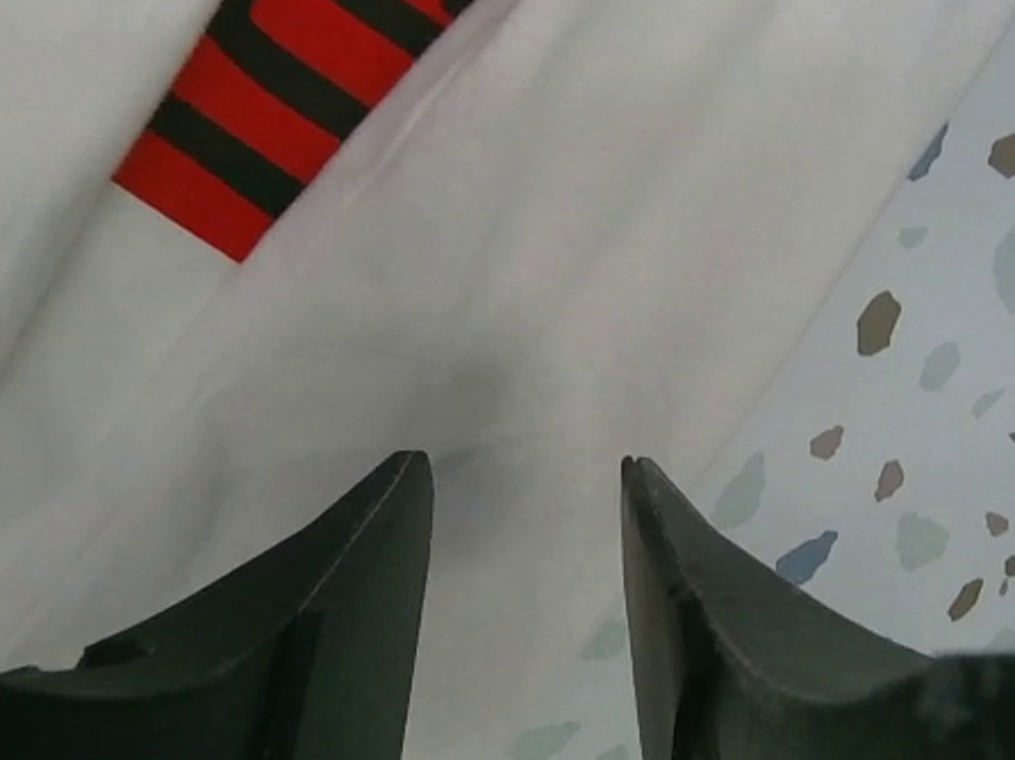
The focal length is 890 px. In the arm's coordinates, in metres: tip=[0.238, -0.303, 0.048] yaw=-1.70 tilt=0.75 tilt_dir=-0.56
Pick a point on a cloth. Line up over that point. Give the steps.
Cloth: at (545, 274)
Going straight down, the gripper lands at: (473, 425)
Gap right in the image ≈ 0.015 m
Gap up in the image ≈ 0.030 m
Image right, in the arm's axes = (cos(yaw), sin(yaw)) = (cos(-1.70), sin(-1.70)) = (-0.129, -0.992)
Image up, in the arm's axes = (-sin(yaw), cos(yaw)) = (0.992, -0.129)
Move = gap right · image right + gap up · image up = 0.015 · (-0.129, -0.992) + 0.030 · (0.992, -0.129) = (0.028, -0.019) m
Goal = tip + move = (0.238, -0.303) + (0.028, -0.019) = (0.266, -0.322) m
Length of the move = √(0.028² + (-0.019)²) = 0.034 m
Lined up already (within 0.02 m)? 0.034 ≥ 0.02, so no
